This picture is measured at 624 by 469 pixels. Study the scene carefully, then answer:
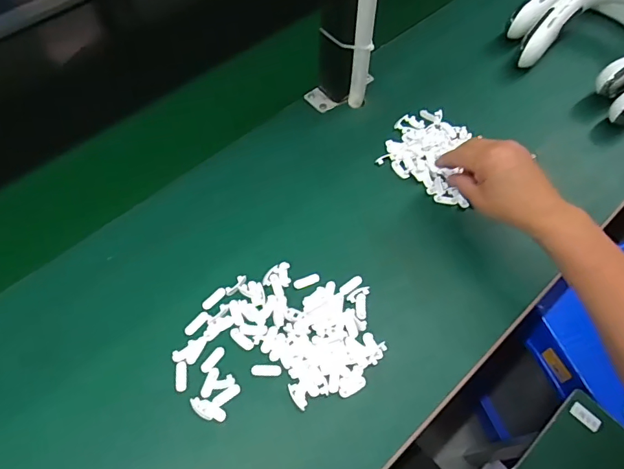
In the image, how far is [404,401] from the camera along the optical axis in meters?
0.433

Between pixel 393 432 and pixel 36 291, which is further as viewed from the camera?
pixel 36 291

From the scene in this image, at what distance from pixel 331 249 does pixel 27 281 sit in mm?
332

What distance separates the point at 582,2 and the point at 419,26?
22.4 centimetres

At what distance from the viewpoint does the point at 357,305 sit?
1.578 feet

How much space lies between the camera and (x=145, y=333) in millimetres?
464

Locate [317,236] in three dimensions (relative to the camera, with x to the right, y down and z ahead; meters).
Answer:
(0.006, 0.002, 0.522)

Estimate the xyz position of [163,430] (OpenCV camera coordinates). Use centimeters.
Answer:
(-13.7, 18.1, 42.2)

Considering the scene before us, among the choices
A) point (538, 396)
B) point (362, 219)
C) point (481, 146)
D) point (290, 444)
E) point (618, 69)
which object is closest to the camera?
point (290, 444)

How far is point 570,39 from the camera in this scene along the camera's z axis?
681 mm

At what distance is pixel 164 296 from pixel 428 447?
3.162 feet

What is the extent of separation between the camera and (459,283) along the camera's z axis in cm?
50.7

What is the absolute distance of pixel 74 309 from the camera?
0.474 metres

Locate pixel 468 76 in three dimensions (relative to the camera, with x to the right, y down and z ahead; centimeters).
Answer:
(22.6, -22.9, 66.1)

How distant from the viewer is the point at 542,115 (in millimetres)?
614

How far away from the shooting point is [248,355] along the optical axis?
454mm

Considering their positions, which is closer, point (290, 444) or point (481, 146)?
point (290, 444)

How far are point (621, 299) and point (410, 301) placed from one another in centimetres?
18.9

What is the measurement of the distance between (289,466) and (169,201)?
0.318 metres

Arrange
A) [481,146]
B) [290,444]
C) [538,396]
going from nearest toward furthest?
[290,444]
[481,146]
[538,396]

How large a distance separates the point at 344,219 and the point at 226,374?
217 millimetres

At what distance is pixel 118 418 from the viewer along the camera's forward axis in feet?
1.397

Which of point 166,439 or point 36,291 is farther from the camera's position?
point 36,291
